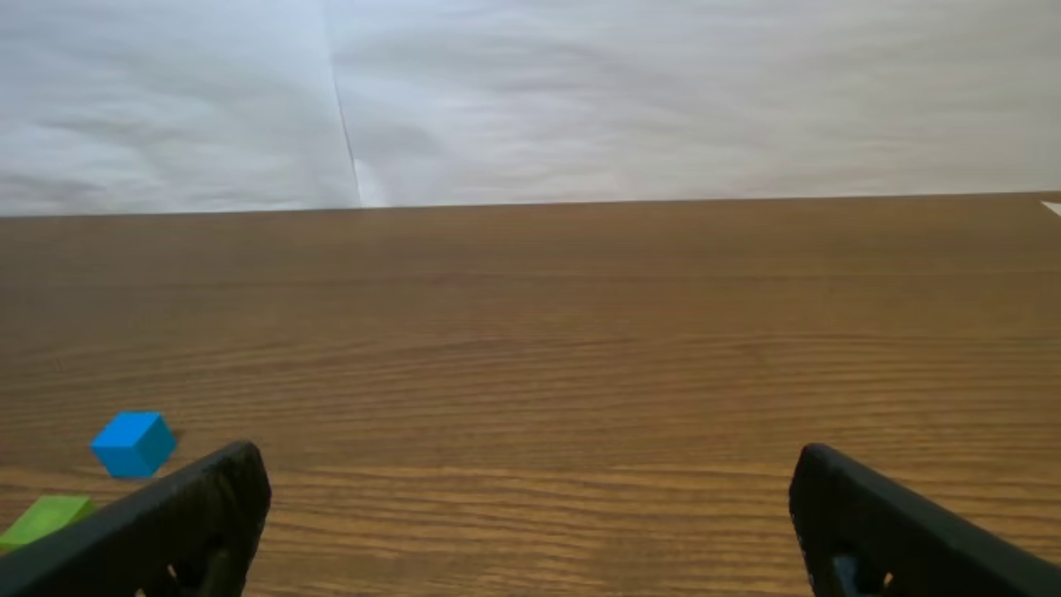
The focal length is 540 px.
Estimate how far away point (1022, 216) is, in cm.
56.1
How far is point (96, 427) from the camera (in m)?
0.35
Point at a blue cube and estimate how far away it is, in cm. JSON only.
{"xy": [133, 441], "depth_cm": 30.7}
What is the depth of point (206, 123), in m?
0.60
